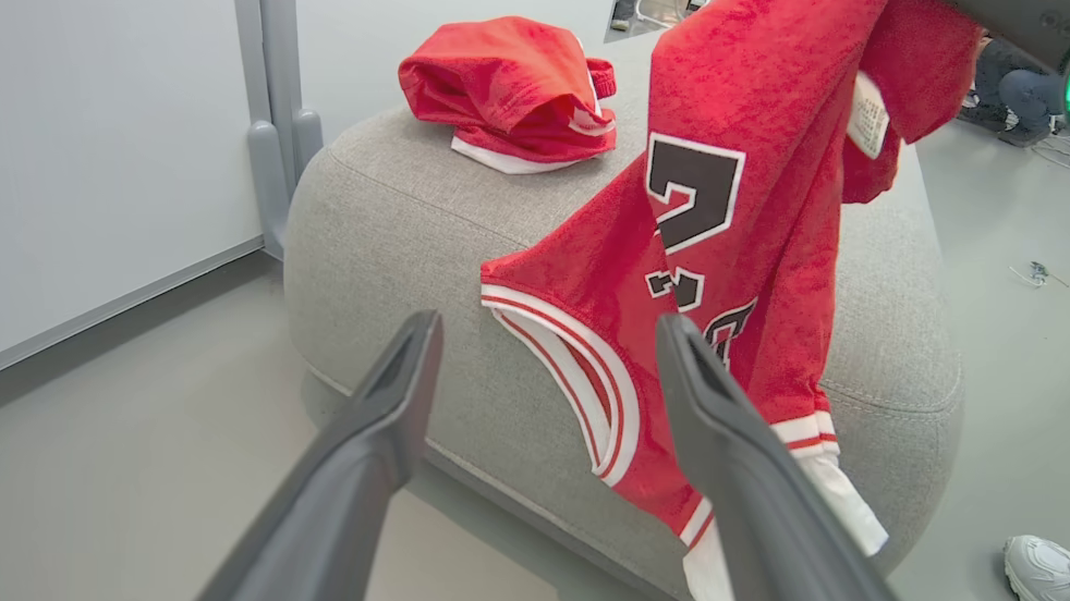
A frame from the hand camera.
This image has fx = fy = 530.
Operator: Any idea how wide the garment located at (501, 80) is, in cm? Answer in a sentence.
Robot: I'd put it at 11.7 centimetres.
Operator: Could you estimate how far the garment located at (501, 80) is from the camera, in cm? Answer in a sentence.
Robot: The camera is 36.2 centimetres from the garment located at (501, 80).
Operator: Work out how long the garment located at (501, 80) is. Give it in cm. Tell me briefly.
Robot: Maybe 17.4 centimetres.
